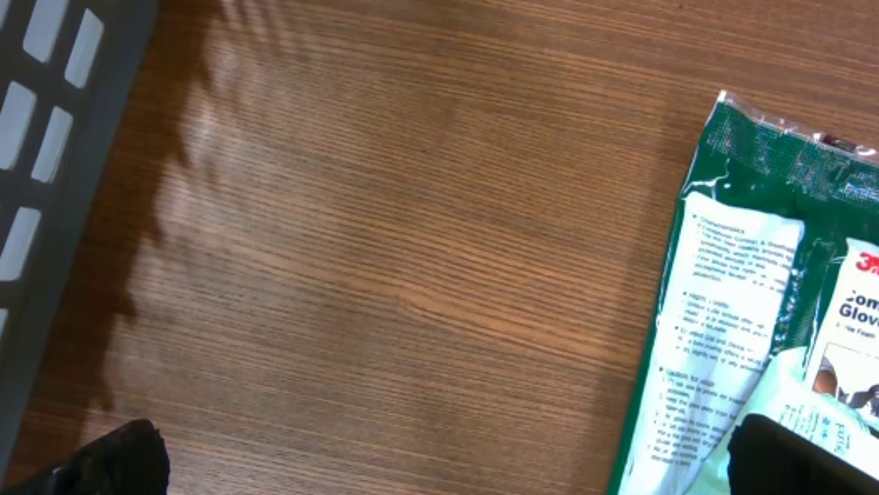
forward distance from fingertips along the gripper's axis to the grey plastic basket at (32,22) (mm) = 108
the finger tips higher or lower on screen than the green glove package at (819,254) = lower
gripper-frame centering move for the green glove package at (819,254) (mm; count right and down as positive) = [163, 30]
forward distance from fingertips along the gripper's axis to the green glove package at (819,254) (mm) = 141
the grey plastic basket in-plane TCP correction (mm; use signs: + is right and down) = [-127, -65]
